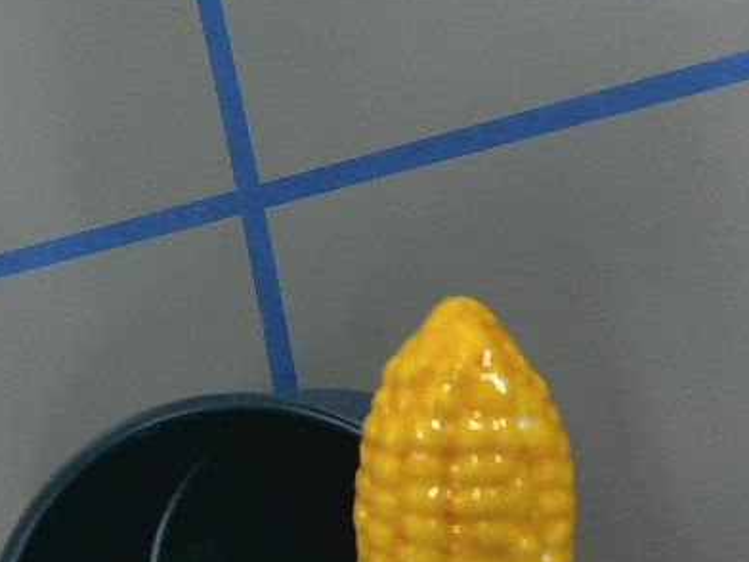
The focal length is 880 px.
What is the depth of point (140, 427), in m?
0.26
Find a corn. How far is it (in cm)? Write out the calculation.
Location: (467, 507)
Endpoints: (356, 486), (574, 486)
Span in the image = 574 − 356 = 218 px
Actual span ≈ 3.6 cm
Distance = focal length × actual span / span in the image = 880 × 3.6 / 218 = 14.5 cm
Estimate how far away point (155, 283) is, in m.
0.36
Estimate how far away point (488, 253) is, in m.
0.32
